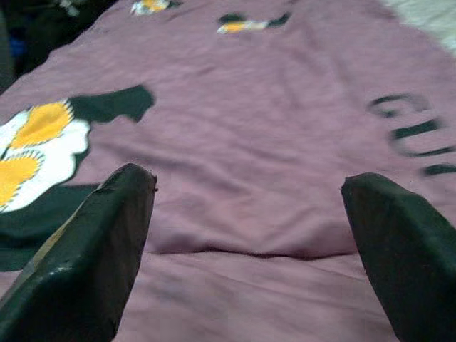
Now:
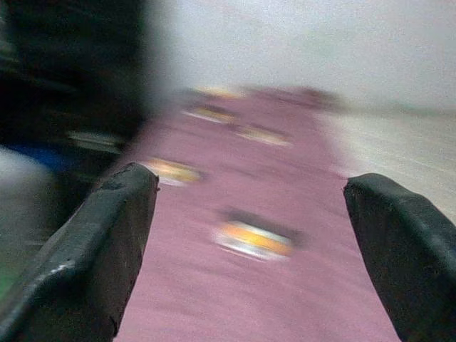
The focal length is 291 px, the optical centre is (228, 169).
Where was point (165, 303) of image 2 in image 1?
[152, 60]
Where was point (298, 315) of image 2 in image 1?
[287, 46]
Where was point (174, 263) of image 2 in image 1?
[160, 42]
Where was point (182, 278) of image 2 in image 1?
[168, 47]
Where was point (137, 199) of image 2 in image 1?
on the gripper
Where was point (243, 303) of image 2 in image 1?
[230, 49]
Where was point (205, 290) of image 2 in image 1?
[192, 49]
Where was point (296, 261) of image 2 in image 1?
[287, 25]
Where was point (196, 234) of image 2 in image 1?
[182, 26]
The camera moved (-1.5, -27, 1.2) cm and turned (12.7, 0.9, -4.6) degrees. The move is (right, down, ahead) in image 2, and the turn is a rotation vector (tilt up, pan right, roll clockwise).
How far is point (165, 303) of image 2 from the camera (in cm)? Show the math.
Same point in image 1: (152, 60)
Lens distortion: small
Corrected for the turn = (152, 60) rotated by (-12.7, -0.9, 4.6) degrees = (158, 123)
Disparity in y = 123 - 303 = -180 px
Pixels from centre = 123 - 169 = -46 px
Depth = (focal length * move down - pixels from centre * move ahead) / disparity = (291 * (-27) - (-46) * 1.2) / (-180) = (-7857 - (-55.2)) / (-180) = -7801.8 / (-180) = 43.3 cm
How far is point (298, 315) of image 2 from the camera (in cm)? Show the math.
Same point in image 1: (287, 46)
Lens distortion: small
Corrected for the turn = (287, 46) rotated by (-12.7, -0.9, 4.6) degrees = (285, 121)
Disparity in y = 121 - 315 = -194 px
Pixels from centre = 121 - 169 = -48 px
Depth = (focal length * move down - pixels from centre * move ahead) / disparity = (291 * (-27) - (-48) * 1.2) / (-194) = (-7857 - (-57.6)) / (-194) = -7799.4 / (-194) = 40.2 cm
